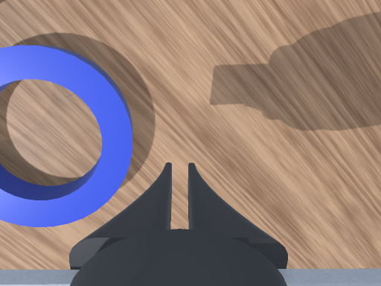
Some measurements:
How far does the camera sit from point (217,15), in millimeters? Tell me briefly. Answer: In camera coordinates, point (217,15) has a depth of 233 millimeters.
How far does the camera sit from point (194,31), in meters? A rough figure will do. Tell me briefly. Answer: The range from the camera to point (194,31) is 0.23 meters.
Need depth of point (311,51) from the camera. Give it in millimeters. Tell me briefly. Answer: The camera sees point (311,51) at a depth of 248 millimeters.
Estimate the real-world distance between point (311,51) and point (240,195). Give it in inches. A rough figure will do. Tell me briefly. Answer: The vector from point (311,51) to point (240,195) has a length of 5 inches.
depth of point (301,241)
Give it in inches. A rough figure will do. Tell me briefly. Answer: Relative to the camera, point (301,241) sits at a depth of 11 inches.
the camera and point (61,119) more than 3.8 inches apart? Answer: yep
